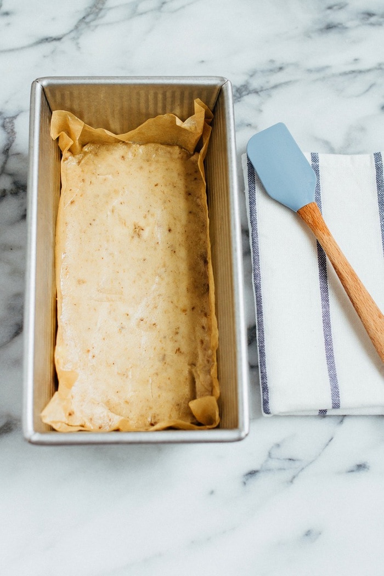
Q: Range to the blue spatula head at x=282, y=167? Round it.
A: roughly 56 cm
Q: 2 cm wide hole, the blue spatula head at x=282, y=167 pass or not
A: no
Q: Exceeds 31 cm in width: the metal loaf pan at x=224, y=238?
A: no
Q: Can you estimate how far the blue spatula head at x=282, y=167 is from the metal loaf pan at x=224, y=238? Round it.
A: roughly 8 cm
